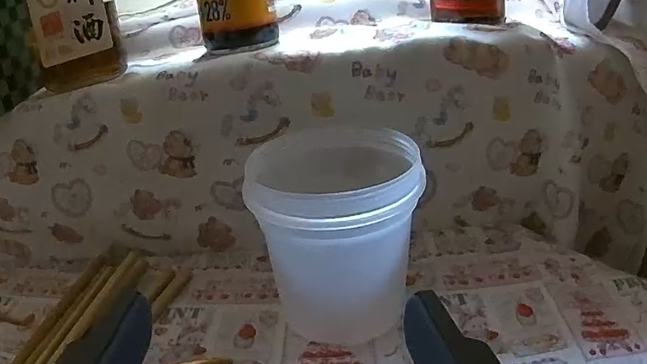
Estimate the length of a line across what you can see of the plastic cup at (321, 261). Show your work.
Physical span ≈ 13.0 cm
Opposite edges: (310, 339), (342, 127)
Span in pixels = √((342 - 310)² + (339 - 127)²) = 214 px
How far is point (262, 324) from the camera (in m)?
0.27
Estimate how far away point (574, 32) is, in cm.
26.9
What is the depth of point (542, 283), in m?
0.26
